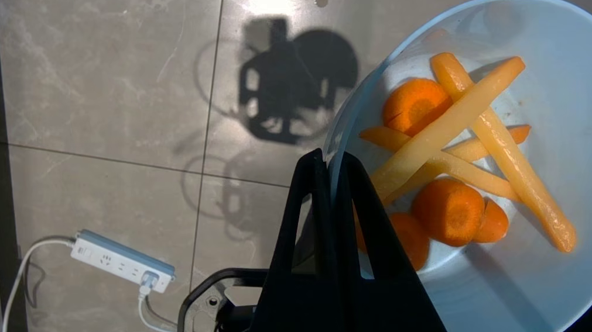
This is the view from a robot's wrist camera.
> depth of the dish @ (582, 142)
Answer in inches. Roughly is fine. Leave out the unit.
6
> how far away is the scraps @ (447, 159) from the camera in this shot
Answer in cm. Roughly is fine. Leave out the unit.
16
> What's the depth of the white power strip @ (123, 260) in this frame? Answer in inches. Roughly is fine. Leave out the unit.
31
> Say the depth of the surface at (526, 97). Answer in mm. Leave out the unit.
167
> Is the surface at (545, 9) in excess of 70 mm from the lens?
yes
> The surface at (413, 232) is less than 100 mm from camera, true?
no
